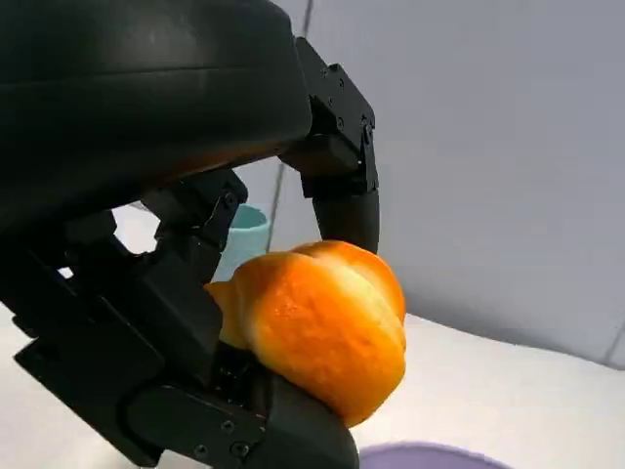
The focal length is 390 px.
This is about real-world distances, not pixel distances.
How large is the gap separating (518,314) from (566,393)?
8.6 centimetres

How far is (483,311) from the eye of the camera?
0.413 meters

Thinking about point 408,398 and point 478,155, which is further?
point 478,155

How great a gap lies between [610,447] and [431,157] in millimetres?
279

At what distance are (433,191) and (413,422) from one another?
0.734ft

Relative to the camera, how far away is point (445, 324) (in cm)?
43.1

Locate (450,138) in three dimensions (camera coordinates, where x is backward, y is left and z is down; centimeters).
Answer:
(-37.4, -12.9, -9.6)

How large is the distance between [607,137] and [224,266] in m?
0.344

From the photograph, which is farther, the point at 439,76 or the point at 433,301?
the point at 433,301

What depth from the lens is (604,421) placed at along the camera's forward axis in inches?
12.34

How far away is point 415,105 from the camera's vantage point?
374mm

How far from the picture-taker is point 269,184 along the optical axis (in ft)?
1.501

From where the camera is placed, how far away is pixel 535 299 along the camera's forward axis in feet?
1.287

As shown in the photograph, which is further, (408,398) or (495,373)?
(495,373)

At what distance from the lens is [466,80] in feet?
1.161

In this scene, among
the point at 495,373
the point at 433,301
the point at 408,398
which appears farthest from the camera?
the point at 433,301

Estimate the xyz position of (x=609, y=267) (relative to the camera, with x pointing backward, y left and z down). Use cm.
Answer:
(-36.0, -27.7, 3.0)

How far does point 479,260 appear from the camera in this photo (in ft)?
1.311

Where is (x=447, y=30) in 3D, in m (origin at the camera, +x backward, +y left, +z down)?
(-0.345, -0.118, -0.187)

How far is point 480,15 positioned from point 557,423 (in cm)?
34.7

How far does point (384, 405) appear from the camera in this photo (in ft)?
0.915

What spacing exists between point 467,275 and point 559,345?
120mm

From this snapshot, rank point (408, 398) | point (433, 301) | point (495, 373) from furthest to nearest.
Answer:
1. point (433, 301)
2. point (495, 373)
3. point (408, 398)
